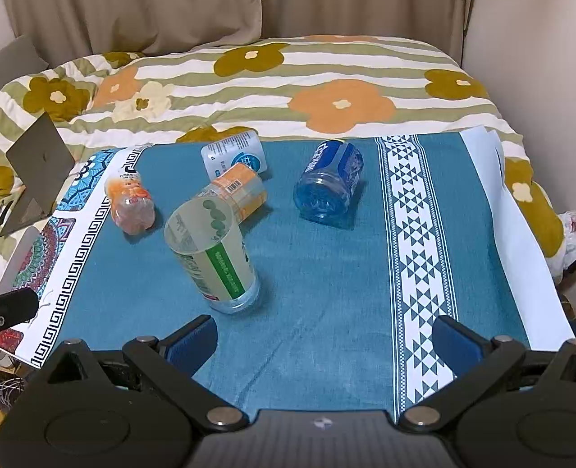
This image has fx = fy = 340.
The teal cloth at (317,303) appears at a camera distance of 0.328 metres.
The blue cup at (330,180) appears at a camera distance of 0.348 metres.
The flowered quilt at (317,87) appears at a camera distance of 0.925 metres.
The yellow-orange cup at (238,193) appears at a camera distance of 0.363 metres.
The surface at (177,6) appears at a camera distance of 1.168 metres.
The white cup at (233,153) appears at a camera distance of 0.405 metres.
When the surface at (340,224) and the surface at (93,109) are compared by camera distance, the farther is the surface at (93,109).
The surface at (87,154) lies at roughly 0.910 metres from the camera.
